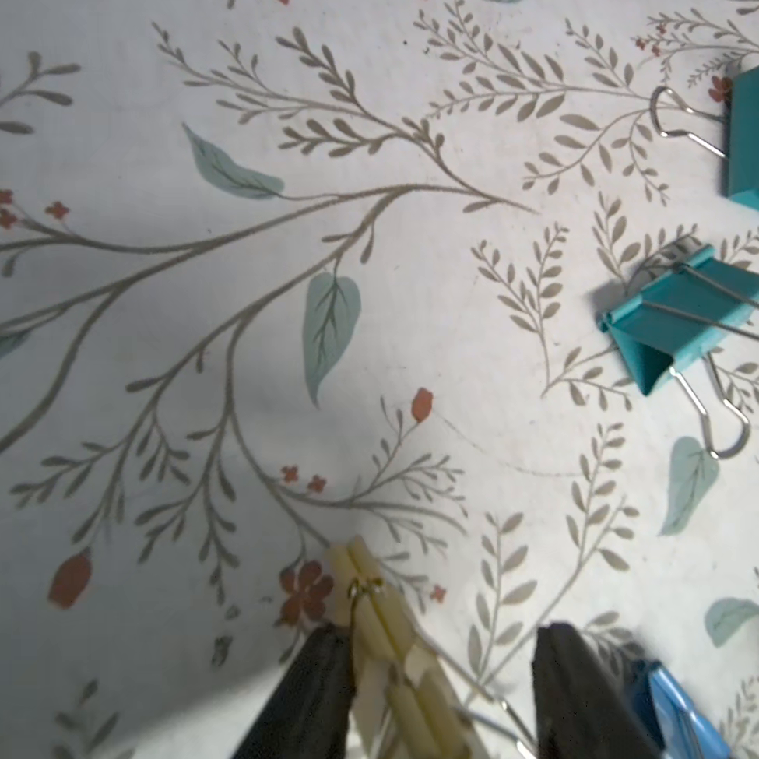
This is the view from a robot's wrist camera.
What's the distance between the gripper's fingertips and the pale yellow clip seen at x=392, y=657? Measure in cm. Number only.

1.0

